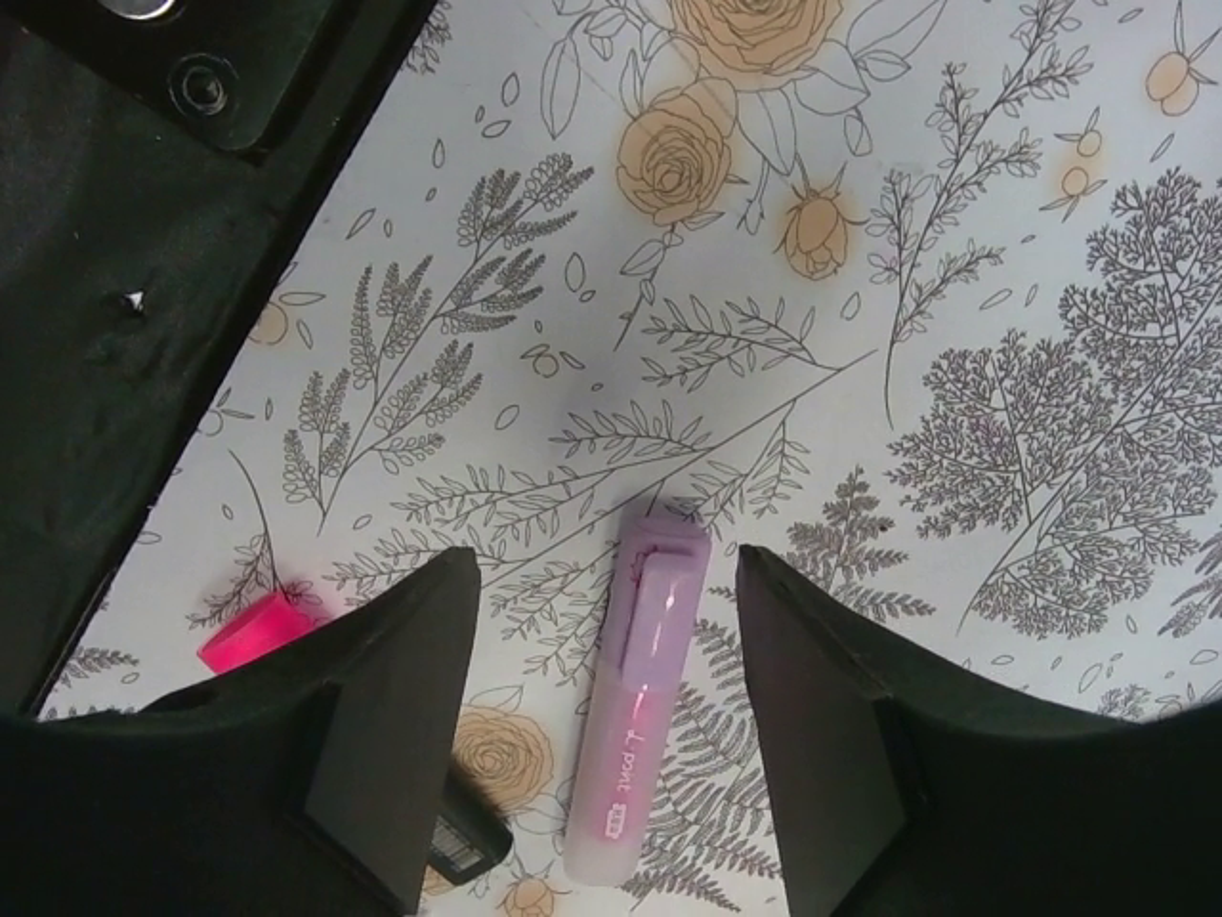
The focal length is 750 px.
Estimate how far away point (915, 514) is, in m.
0.21
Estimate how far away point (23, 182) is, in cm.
16.4
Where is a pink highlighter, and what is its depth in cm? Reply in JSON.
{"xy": [663, 553], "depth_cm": 18.7}
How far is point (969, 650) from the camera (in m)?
0.23
